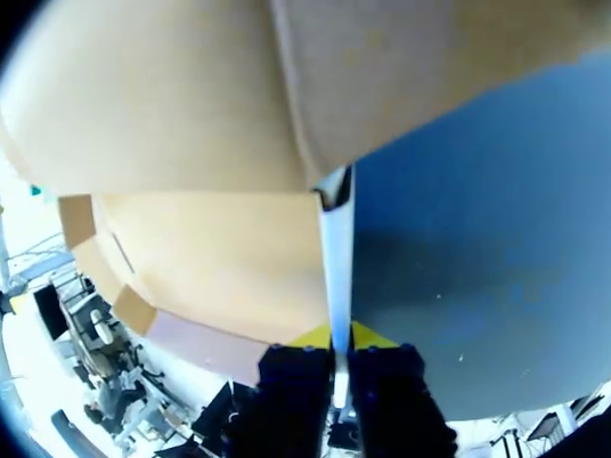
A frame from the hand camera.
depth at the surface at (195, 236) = 0.12m
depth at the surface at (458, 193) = 0.12m
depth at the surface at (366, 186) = 0.13m
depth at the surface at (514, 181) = 0.10m
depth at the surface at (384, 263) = 0.14m
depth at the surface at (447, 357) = 0.14m
